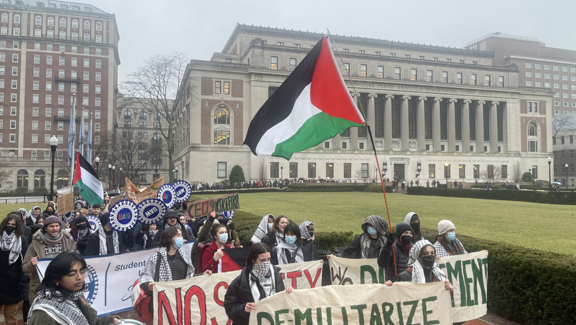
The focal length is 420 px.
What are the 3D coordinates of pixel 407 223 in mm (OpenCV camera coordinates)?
(1944, 985, 6773)

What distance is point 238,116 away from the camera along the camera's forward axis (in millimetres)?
71000

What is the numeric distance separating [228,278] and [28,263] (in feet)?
10.8

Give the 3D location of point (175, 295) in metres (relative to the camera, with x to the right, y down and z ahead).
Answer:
(-1.57, 1.87, 5.85)

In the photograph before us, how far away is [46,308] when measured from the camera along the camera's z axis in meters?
3.40

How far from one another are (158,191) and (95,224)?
16.2 feet

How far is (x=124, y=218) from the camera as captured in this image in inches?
360

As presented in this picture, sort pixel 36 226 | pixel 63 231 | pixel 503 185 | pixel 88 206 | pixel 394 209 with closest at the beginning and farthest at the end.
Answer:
pixel 63 231, pixel 36 226, pixel 88 206, pixel 394 209, pixel 503 185

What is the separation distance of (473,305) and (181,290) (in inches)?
177

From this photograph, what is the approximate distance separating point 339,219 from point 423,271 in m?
15.2

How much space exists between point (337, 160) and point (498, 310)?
2684 inches

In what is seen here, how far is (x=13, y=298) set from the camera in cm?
718

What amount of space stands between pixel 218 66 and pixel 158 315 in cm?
6704

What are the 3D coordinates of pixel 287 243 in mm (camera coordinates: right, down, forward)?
(-4, 1368, 7039)

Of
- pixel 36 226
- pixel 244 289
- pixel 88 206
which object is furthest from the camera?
pixel 88 206

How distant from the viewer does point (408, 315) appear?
5.31m

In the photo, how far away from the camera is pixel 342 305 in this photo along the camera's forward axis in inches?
197

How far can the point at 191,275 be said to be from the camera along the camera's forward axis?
623 centimetres

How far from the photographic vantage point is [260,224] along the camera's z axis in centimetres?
991

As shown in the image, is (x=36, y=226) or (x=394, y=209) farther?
(x=394, y=209)

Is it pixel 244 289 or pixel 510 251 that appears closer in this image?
pixel 244 289

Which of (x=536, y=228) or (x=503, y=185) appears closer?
(x=536, y=228)

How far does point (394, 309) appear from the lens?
5.23m
